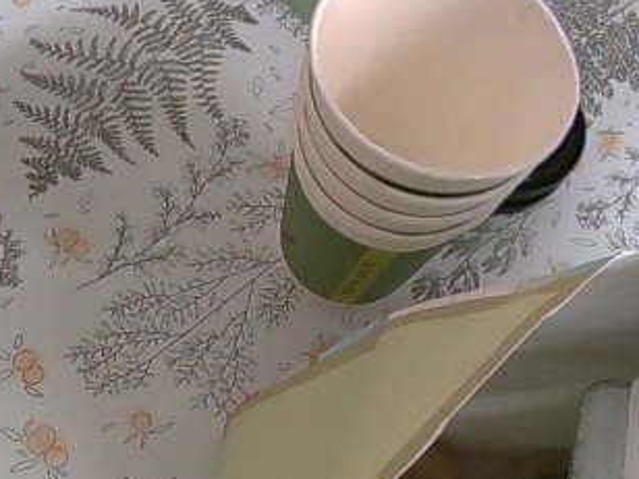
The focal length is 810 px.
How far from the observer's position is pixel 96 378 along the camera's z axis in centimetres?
35.3

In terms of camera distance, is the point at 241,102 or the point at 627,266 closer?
the point at 627,266

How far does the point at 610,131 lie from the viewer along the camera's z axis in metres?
0.47

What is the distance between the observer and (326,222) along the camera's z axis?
0.30 metres

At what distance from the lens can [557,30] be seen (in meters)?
0.27

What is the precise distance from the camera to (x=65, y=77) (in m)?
0.41

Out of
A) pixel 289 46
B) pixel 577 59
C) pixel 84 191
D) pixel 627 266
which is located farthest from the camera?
pixel 577 59

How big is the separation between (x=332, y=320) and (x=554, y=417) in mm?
138

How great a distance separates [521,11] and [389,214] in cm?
8.2

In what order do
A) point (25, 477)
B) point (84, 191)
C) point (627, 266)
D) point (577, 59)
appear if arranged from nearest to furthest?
point (627, 266) < point (25, 477) < point (84, 191) < point (577, 59)

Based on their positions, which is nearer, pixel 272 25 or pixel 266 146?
pixel 266 146

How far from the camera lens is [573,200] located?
44.1 centimetres

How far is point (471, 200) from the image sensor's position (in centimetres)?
26.5

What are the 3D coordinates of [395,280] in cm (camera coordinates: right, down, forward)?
(3.3, 1.9, 35.6)

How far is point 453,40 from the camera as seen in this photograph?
0.992 feet

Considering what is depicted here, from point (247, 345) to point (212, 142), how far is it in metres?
0.11

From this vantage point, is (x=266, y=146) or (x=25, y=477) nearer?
(x=25, y=477)

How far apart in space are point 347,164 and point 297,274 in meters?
0.13

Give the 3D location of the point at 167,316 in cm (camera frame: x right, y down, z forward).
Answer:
(-7.1, 3.6, 37.2)

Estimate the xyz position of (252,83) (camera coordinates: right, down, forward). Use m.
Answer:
(-0.036, -0.081, 0.434)

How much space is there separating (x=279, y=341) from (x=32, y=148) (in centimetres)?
15.4

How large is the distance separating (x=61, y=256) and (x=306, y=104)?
0.17 m

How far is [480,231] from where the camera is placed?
422 millimetres
